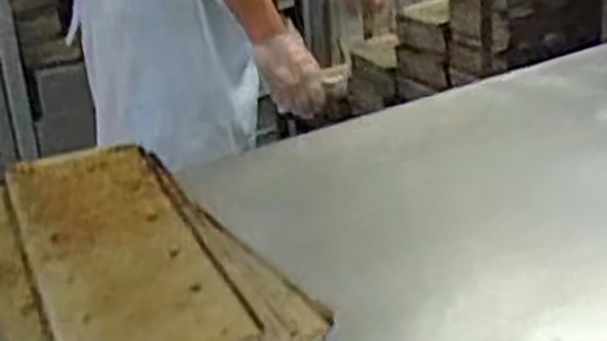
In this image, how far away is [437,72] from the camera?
1.78 m

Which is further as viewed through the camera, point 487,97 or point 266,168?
point 487,97

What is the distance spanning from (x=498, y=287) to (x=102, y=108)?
1.25m

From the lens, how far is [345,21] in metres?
2.24

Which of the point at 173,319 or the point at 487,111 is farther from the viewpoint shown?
the point at 487,111

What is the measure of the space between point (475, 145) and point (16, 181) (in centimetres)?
55.1

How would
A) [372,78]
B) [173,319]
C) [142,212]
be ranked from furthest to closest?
[372,78], [142,212], [173,319]

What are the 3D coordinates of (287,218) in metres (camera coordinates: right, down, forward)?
(-0.017, 0.054, 1.119)

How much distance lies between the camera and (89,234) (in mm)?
1041

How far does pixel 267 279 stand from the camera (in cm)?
96.3

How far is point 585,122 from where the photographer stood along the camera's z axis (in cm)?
128.3

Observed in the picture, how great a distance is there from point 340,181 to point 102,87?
3.238 ft

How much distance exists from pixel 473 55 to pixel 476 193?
60.7 cm

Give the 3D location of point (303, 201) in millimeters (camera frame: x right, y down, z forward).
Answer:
(0, 36, 1142)

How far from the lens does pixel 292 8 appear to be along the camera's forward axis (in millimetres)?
2340

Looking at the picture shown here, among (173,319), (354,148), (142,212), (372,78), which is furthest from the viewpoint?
(372,78)

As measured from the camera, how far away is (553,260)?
1052mm

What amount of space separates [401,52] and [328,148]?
659 millimetres

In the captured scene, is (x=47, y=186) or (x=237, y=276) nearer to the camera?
(x=237, y=276)

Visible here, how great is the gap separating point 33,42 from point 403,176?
3.774 feet

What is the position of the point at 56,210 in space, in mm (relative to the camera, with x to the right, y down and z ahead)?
(-269, 44, 1092)

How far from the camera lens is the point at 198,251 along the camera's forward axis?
100.4 centimetres

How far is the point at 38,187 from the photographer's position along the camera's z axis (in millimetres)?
1143
